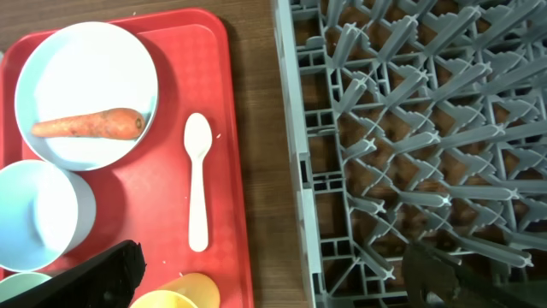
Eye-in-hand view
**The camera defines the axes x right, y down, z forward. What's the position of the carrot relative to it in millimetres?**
[-170, -33, 304]

